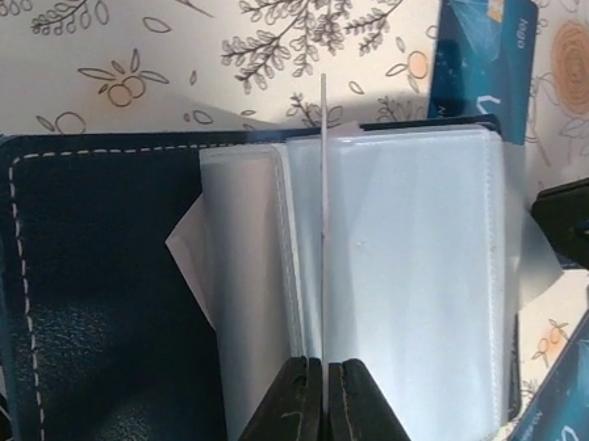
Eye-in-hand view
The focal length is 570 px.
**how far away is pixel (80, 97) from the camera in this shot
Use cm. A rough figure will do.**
around 12 cm

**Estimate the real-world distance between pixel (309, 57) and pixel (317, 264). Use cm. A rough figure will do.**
around 6 cm

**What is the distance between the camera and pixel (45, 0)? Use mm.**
around 117 mm

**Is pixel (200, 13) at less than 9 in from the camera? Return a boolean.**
true

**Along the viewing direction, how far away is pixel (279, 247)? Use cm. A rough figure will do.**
around 13 cm

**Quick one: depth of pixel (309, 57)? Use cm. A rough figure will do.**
around 15 cm

